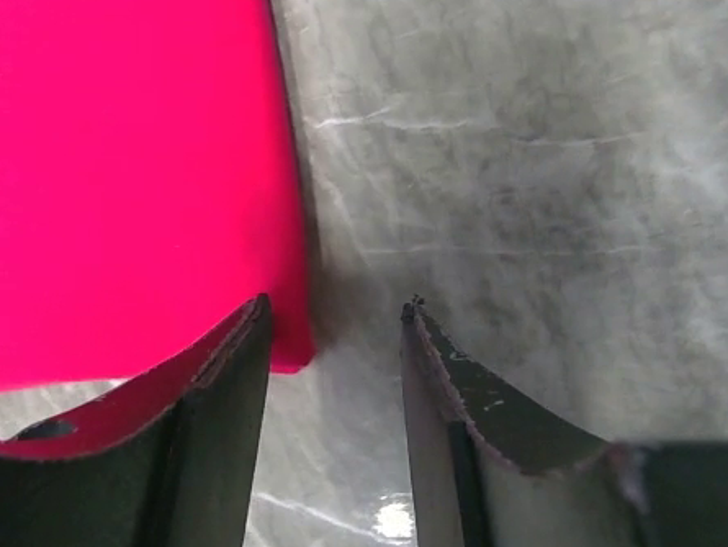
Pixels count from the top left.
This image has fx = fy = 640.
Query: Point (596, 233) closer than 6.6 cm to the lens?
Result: No
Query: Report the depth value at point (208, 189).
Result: I'd say 17.4 cm.
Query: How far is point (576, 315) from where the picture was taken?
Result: I'd say 13.9 cm.
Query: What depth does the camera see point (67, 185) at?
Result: Point (67, 185) sits about 19.7 cm away.
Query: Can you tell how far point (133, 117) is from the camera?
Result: 18.2 cm.
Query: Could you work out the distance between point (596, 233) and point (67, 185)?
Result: That's roughly 15.5 cm.
